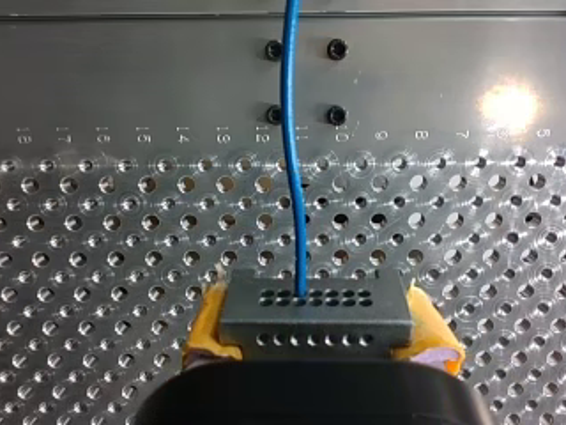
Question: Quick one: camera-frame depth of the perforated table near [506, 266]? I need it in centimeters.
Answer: 28.0 cm

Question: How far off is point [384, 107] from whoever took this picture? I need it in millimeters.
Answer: 264 mm

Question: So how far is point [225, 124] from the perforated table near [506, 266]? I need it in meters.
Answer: 0.166 m

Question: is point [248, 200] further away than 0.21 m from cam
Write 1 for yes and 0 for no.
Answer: 1

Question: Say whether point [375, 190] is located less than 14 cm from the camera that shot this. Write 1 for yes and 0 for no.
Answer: 0

